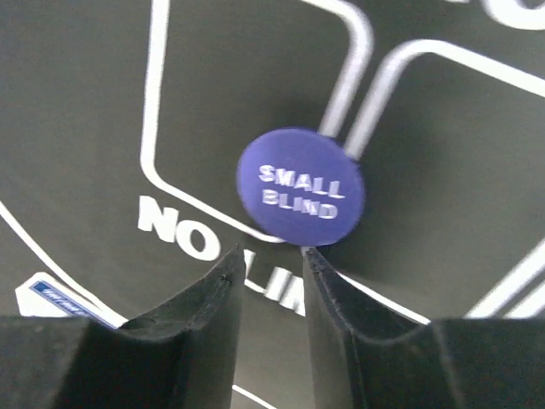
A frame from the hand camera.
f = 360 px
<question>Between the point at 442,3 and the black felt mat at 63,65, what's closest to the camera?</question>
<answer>The point at 442,3</answer>
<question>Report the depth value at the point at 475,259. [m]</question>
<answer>0.123 meters</answer>
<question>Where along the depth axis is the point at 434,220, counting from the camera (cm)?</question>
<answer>12.2 centimeters</answer>
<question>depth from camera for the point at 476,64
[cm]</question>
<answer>9.6 centimeters</answer>
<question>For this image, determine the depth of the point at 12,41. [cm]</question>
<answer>15.7 centimeters</answer>
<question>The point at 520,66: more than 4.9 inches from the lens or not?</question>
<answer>No</answer>
